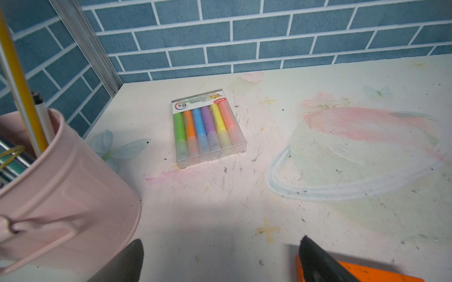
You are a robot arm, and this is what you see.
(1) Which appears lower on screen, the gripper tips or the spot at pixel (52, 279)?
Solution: The spot at pixel (52, 279).
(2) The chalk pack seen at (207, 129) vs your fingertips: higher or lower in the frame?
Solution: Higher.
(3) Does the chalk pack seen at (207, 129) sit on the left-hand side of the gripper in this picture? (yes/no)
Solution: Yes.
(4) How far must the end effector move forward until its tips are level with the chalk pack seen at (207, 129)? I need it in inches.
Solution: 6.8
